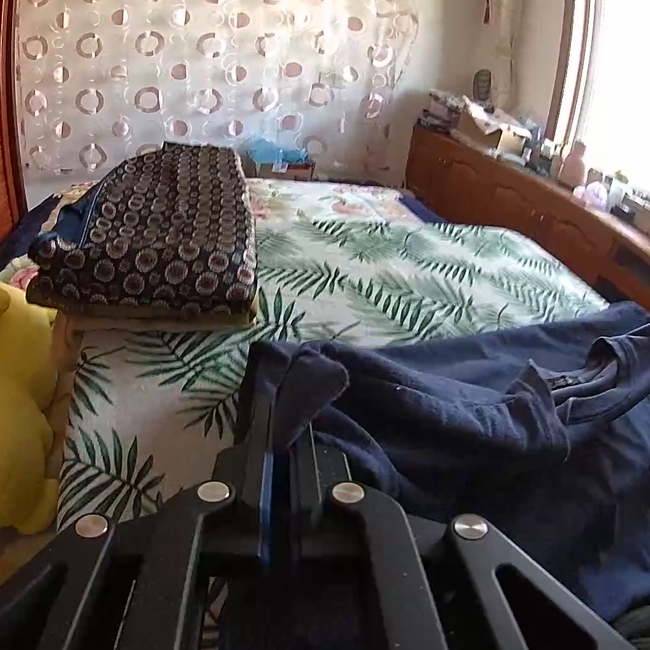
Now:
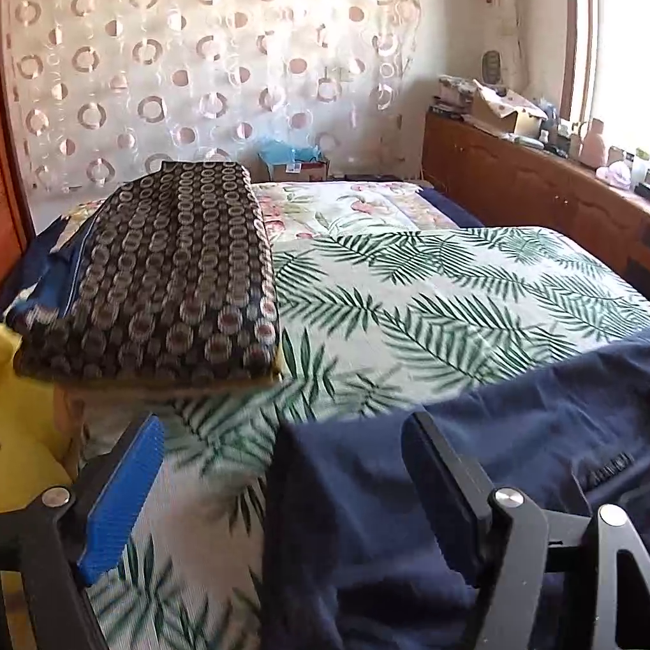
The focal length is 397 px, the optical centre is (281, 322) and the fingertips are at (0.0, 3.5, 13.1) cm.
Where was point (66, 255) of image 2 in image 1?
[78, 208]
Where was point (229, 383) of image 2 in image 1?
[212, 320]
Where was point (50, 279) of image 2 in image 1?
[64, 224]
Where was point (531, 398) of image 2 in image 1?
[474, 350]
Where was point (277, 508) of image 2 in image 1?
[246, 415]
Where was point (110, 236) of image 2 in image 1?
[117, 196]
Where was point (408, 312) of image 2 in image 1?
[370, 284]
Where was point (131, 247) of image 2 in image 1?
[135, 207]
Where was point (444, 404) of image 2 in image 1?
[392, 349]
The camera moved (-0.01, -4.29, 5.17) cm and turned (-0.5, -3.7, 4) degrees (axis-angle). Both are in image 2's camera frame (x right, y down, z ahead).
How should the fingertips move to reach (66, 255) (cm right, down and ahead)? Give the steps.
In image 1: (78, 208)
Lens distortion: too large to triangulate
Depth ≈ 28.6 cm
Right of the camera ≈ -17.6 cm
Down from the camera ≈ -5.4 cm
Offset = (right, down, depth) − fingertips = (-17.6, -5.4, 28.6) − (0.0, 3.5, 13.1) = (-17.6, -8.9, 15.5) cm
Would the fingertips close on that exact spot? no
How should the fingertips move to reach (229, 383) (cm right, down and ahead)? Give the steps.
In image 1: (212, 320)
Lens distortion: small
With the camera's turn undone = (212, 320) rotated by (0.5, 3.7, -4) degrees = (238, 320)
Disparity in y = 320 − 383 = -63 px
Pixels from centre = 320 − 322 = -2 px
Depth = (focal length × move down − pixels from centre × move ahead) ÷ disparity = (397 × (-4.29) − (-2) × 5.17) ÷ (-63) = (-1703.13 − (-10.34)) ÷ (-63) = -1692.79 ÷ (-63) = 26.9 cm
Right of the camera = (x − centre x) × depth ÷ focal length = (229 − 281) × 26.9 ÷ 397 = -3.5 cm
Down from the camera = (y − centre y) × depth ÷ focal length = (383 − 322) × 26.9 ÷ 397 = 4.1 cm
Offset = (right, down, depth) − fingertips = (-3.5, 4.1, 26.9) − (0.0, 3.5, 13.1) = (-3.5, 0.6, 13.8) cm
Would the fingertips close on that exact spot? no
